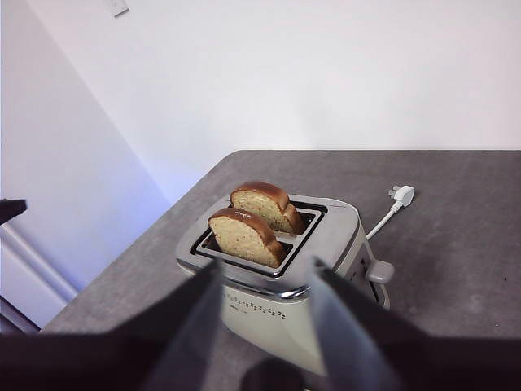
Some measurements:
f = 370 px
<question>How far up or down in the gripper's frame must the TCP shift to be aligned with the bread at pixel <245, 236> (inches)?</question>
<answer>5.3in down</answer>
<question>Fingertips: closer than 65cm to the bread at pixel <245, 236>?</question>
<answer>yes</answer>
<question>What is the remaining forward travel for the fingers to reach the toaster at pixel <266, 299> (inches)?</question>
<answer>8.3in</answer>
